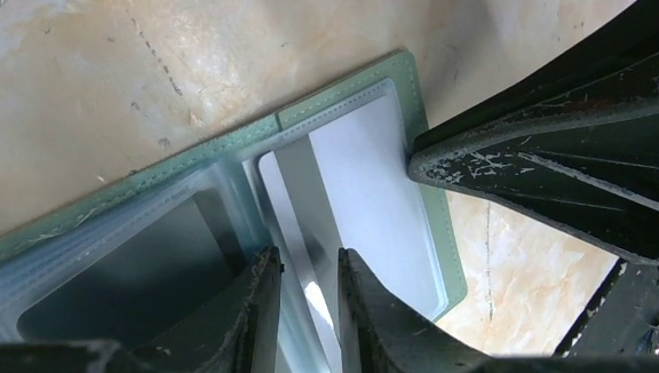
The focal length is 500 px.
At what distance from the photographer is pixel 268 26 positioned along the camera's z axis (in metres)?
0.141

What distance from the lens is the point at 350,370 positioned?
12.5 centimetres

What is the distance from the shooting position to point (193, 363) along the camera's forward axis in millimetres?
67

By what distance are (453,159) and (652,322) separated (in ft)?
0.834

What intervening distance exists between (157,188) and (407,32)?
0.098 m

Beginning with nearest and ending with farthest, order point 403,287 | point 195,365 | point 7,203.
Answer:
point 195,365 < point 7,203 < point 403,287

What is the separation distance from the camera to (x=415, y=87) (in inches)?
6.90

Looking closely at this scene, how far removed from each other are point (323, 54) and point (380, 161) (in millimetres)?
41

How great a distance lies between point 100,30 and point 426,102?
0.365 feet

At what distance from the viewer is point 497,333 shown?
0.236 m

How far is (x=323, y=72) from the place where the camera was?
154mm

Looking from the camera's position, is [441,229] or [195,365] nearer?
[195,365]

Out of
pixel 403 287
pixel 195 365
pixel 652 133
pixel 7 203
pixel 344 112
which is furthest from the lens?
pixel 403 287

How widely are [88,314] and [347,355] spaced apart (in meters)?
0.070

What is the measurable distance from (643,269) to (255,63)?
11.14 inches

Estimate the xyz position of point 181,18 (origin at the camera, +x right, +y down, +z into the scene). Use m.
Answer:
(-0.038, -0.043, 0.127)

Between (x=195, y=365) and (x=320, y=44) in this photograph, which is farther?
(x=320, y=44)

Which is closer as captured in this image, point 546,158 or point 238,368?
point 238,368

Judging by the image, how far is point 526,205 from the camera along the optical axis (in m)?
0.162

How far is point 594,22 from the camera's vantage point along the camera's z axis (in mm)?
233

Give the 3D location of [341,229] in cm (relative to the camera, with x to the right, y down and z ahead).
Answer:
(0.4, 1.4, 16.5)

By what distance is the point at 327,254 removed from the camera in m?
0.163

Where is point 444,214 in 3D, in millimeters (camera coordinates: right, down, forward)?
(45, 11, 197)
